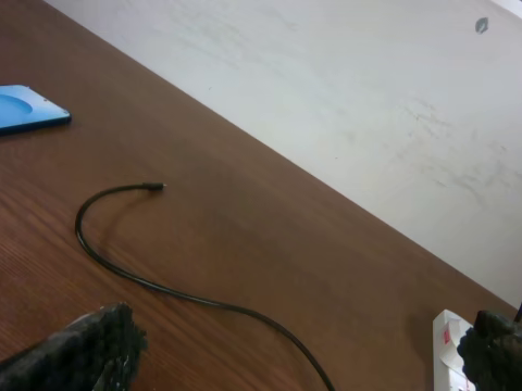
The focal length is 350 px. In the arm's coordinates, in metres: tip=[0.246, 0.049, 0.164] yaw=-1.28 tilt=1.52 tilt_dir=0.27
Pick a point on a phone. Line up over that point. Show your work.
Phone: at (2, 109)
Where the gripper would land: below the image
Gap right in the image ≈ -0.273 m
Gap up in the image ≈ 0.289 m
Image right, in the arm's axes = (cos(yaw), sin(yaw)) = (cos(-1.28), sin(-1.28)) = (0.287, -0.958)
Image up, in the arm's axes = (-sin(yaw), cos(yaw)) = (0.958, 0.287)
Move = gap right × image right + gap up × image up = -0.273 × (0.287, -0.958) + 0.289 × (0.958, 0.287) = (0.199, 0.344) m
New position = tip + move = (0.246, 0.049) + (0.199, 0.344) = (0.445, 0.393) m
Length of the move = √(0.199² + 0.344²) = 0.397 m
Lined up before the move (within 0.02 m)? 0.397 ≥ 0.02, so no
